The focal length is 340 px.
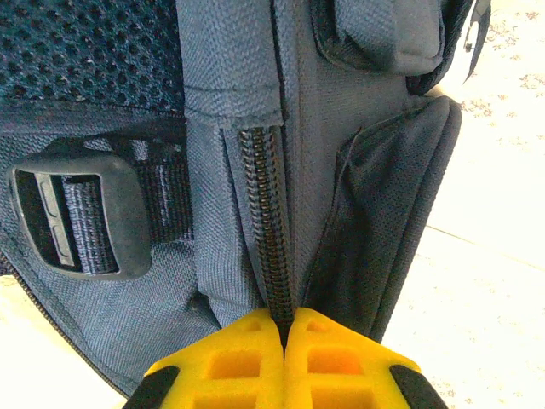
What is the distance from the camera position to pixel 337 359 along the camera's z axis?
0.071 meters

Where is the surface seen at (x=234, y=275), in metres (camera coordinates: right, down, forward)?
(-0.011, 0.018, 0.087)

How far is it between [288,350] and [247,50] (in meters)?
0.061

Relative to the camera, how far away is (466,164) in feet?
1.959

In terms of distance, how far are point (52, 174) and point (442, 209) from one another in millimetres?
788

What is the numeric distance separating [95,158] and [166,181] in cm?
1.7

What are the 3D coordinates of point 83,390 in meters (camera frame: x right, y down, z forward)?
(-0.124, 0.118, 0.211)

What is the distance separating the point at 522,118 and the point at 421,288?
411mm

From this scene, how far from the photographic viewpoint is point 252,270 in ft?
0.282

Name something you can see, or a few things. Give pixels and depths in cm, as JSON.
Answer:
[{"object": "black strap buckle", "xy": [81, 217], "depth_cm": 7.8}]

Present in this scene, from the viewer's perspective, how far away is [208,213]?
8.5 centimetres

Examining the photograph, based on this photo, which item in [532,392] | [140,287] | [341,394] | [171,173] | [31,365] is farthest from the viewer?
[532,392]

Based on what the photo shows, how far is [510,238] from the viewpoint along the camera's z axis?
2.245ft

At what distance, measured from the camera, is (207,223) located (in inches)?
3.41

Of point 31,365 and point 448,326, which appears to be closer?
point 31,365

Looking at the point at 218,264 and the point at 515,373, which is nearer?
the point at 218,264

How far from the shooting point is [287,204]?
0.265 ft

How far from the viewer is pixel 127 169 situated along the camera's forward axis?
0.258 feet
